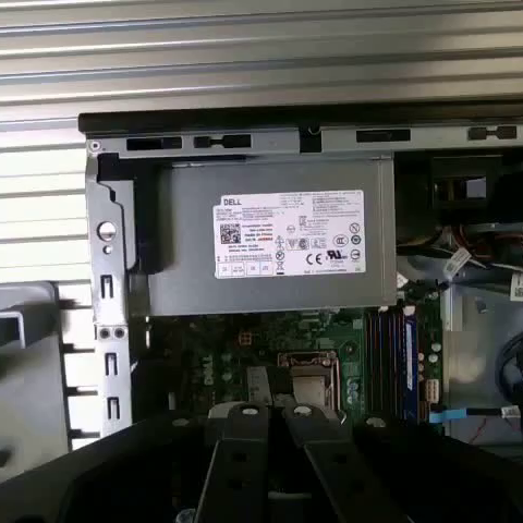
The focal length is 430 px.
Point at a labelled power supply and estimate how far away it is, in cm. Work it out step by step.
Position in the image: (266, 245)
Endpoints: (158, 239), (393, 228)
Apparent size = sqrt((393 - 158)^2 + (239 - 228)^2) = 235 px
Real size ≈ 12.2 cm
Depth = focal length * real size / apparent size = 430 * 12.2 / 235 = 22.3 cm
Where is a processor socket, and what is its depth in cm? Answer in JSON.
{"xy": [305, 371], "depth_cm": 36.8}
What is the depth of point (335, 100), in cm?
36.5
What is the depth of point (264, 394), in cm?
14.4
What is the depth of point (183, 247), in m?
0.222
